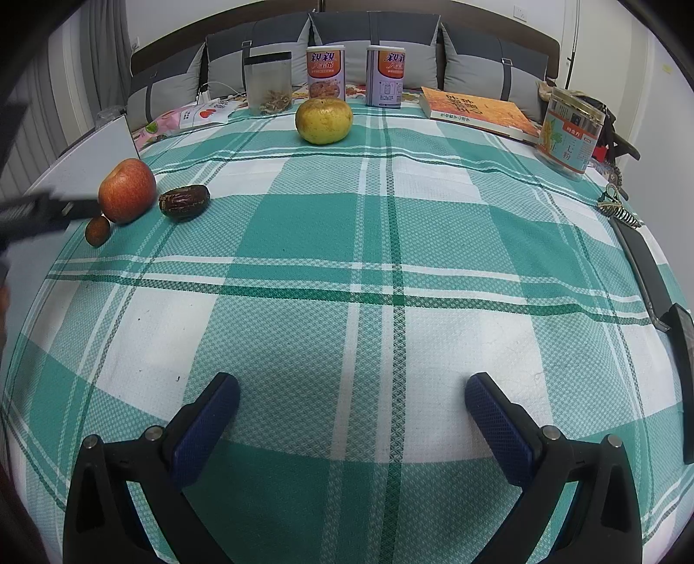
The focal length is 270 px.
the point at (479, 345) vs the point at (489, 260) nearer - the point at (479, 345)
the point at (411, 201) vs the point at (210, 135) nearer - the point at (411, 201)
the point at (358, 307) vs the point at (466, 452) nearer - the point at (466, 452)
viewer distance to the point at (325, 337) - 122 mm
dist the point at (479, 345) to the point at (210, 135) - 448 mm
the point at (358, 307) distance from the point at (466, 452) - 85 mm
